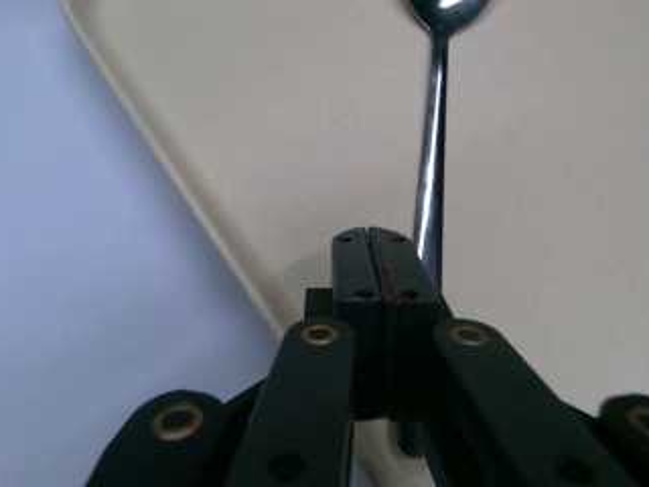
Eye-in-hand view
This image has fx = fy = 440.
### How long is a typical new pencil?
About 19 cm.

### Depth reading at the table located at [17, 203] (metres)?
0.132 meters.

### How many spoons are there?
There is one spoon.

### How far away from the viewer does the spoon located at [433, 130] sit (metres)?
0.143 meters.

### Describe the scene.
A black gripper with its jaws closed is above a cream, tray-like surface with a raised rim. A shiny metal spoon lies on it, partly hidden behind the gripper. A plain pale blue surface is visible to the left.

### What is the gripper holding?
It doesn't appear to be holding anything.

